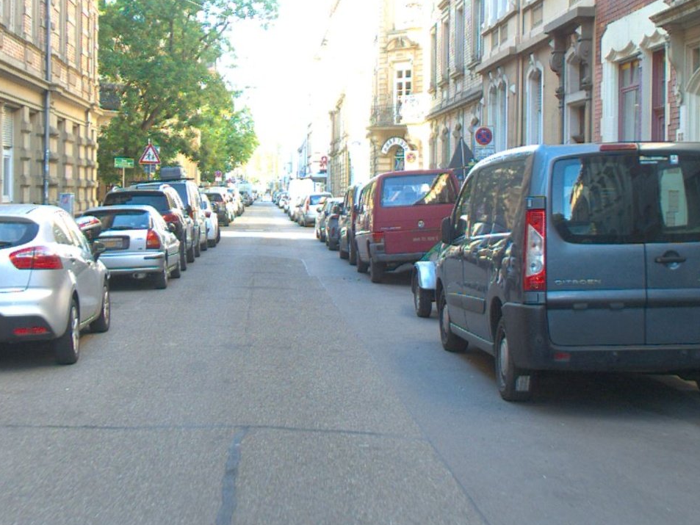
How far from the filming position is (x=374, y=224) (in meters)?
21.6

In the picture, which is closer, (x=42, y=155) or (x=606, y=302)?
(x=606, y=302)

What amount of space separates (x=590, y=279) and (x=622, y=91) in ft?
41.3

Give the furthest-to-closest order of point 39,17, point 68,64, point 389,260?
1. point 68,64
2. point 39,17
3. point 389,260

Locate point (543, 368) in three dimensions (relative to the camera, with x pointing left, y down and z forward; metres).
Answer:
(-1.46, 0.77, 9.31)

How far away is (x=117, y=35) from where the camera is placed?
172 ft

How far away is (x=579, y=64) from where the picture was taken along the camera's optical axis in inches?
922

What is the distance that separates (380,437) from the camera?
773cm

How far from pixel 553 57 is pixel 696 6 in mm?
7856

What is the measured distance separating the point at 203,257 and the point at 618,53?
1194 cm

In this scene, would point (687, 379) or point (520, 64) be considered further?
point (520, 64)

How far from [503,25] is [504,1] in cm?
57

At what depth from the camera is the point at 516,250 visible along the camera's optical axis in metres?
9.05

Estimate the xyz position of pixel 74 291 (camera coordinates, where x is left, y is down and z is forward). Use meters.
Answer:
(2.54, 0.26, 10.80)

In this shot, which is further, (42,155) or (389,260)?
(42,155)

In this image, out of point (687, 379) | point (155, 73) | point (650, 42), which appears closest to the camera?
point (687, 379)

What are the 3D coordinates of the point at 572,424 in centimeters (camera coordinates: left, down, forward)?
(-155, 108, 861)

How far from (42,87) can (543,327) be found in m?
24.3

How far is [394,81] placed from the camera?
58574mm

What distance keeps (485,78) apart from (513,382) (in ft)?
73.5

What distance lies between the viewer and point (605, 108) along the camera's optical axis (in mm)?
20928

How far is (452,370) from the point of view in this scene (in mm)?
11009

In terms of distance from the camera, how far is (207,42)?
175 ft
